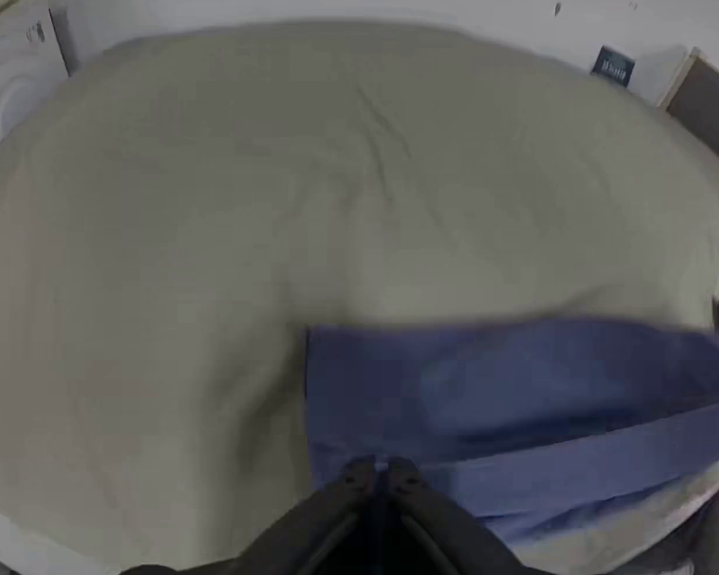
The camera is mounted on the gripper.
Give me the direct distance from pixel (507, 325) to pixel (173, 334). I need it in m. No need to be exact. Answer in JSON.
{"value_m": 0.23}
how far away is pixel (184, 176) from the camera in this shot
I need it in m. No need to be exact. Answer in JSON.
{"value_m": 0.29}
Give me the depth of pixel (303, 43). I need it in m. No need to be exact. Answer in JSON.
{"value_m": 0.55}
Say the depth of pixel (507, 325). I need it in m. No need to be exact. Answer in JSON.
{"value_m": 0.22}
